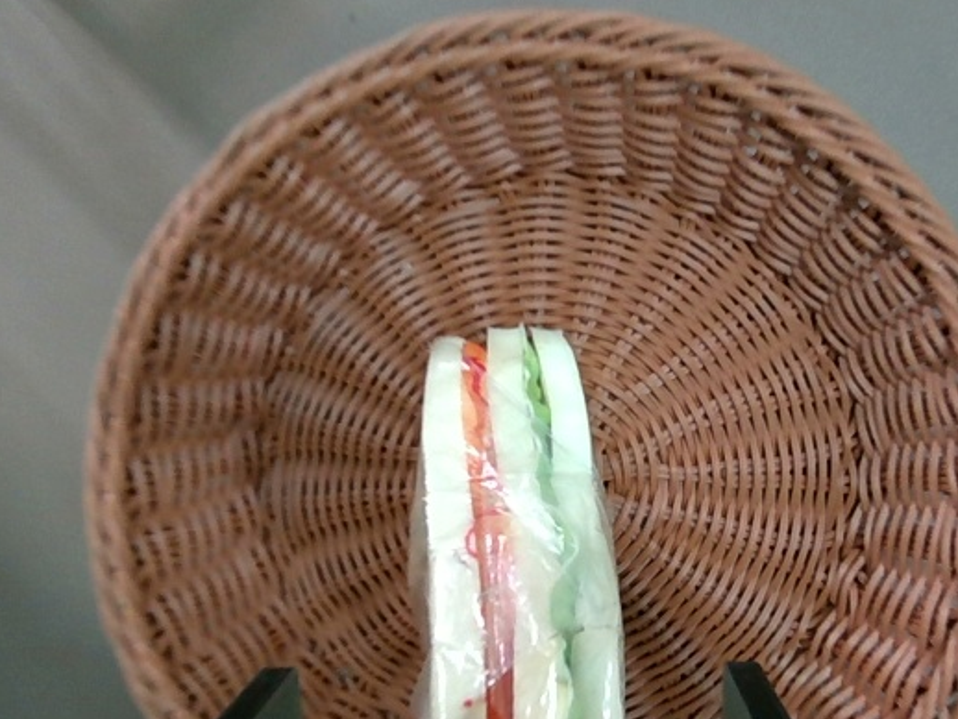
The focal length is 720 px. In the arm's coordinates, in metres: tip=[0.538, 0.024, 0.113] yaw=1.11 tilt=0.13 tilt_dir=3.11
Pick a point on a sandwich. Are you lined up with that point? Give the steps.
Sandwich: pixel (515, 596)
Going straight down, the gripper lands at: (512, 624)
Error right in the image ≈ 0.000 m
Error up in the image ≈ 0.005 m
Image right, in the arm's axes = (cos(yaw), sin(yaw)) = (cos(1.11), sin(1.11)) = (0.445, 0.896)
Image up, in the arm's axes = (-sin(yaw), cos(yaw)) = (-0.896, 0.445)
Move = error right × image right + error up × image up = 0.000 × (0.445, 0.896) + 0.005 × (-0.896, 0.445) = (-0.004, 0.002) m
Target = tip + move = (0.538, 0.024) + (-0.004, 0.002) = (0.534, 0.026) m
Distance to move = √((-0.004)² + 0.002²) = 0.004 m
Lined up (within 0.02 m)? 0.004 < 0.02, so yes
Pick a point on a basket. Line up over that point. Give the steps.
Basket: pixel (851, 270)
Going straight down, the gripper lands at: (512, 624)
Error right in the image ≈ 0.103 m
Error up in the image ≈ 0.094 m
Image right, in the arm's axes = (cos(yaw), sin(yaw)) = (cos(1.11), sin(1.11)) = (0.445, 0.896)
Image up, in the arm's axes = (-sin(yaw), cos(yaw)) = (-0.896, 0.445)
Move = error right × image right + error up × image up = 0.103 × (0.445, 0.896) + 0.094 × (-0.896, 0.445) = (-0.038, 0.134) m
Target = tip + move = (0.538, 0.024) + (-0.038, 0.134) = (0.500, 0.158) m
Distance to move = √((-0.038)² + 0.134²) = 0.139 m
Already lined up (within 0.02 m)? 0.139 ≥ 0.02, so no
